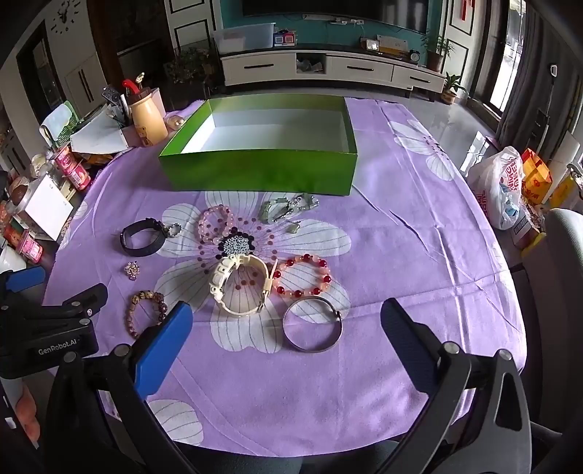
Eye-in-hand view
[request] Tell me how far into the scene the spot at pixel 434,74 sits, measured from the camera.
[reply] Roughly 1.35 m from the viewpoint.
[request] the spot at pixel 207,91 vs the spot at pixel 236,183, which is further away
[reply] My answer is the spot at pixel 207,91.
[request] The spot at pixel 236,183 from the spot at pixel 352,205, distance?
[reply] Roughly 0.17 m in a straight line.
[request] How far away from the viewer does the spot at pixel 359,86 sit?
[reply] The camera is 1.61 m from the spot at pixel 359,86.
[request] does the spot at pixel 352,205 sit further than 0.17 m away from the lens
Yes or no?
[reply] Yes.
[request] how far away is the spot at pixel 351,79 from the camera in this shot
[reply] I'd say 1.52 m.
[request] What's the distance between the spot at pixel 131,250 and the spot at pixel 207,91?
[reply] I get 1.78 m.
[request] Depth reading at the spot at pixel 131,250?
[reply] I'd estimate 0.25 m.
